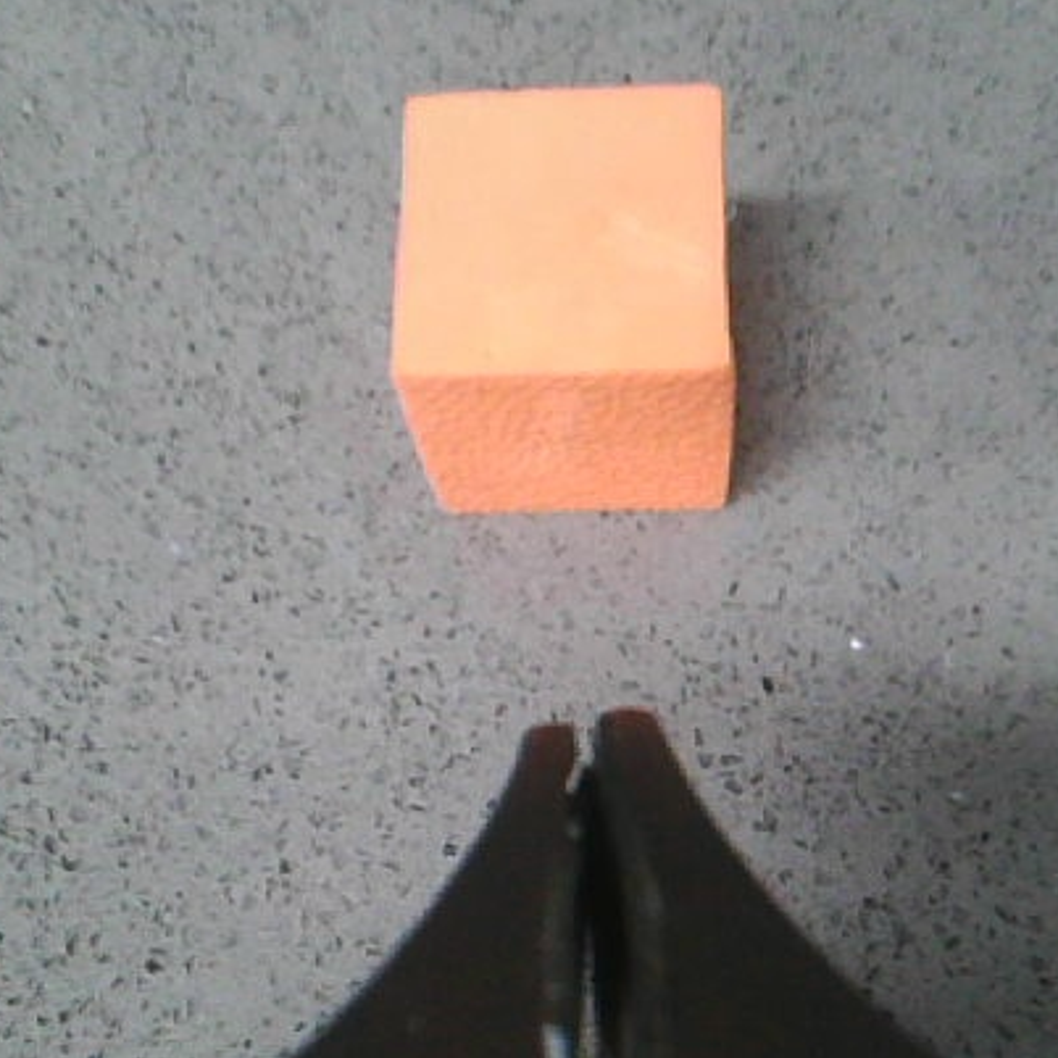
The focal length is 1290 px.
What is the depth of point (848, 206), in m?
0.305
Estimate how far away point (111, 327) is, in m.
0.300
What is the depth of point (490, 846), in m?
0.088
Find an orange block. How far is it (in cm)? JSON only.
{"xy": [561, 364], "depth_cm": 21.9}
